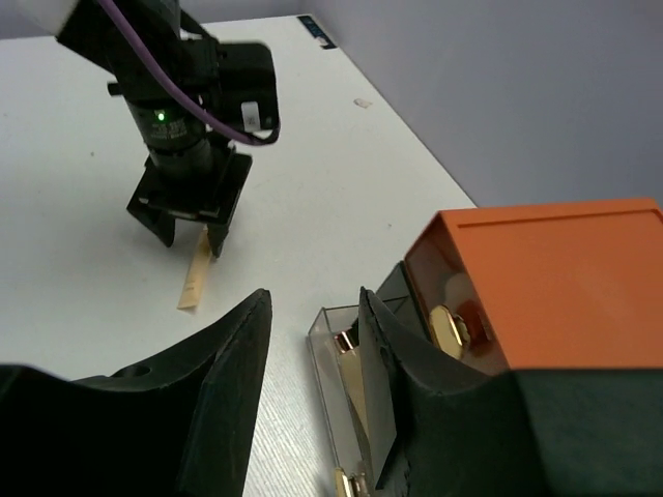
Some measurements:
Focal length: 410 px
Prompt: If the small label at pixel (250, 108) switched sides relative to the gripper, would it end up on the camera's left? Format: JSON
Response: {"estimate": "no"}

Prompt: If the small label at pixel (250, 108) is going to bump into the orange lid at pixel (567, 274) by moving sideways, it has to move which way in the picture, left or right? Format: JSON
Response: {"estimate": "right"}

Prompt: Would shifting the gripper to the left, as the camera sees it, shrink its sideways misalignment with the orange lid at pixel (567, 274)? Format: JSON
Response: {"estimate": "no"}

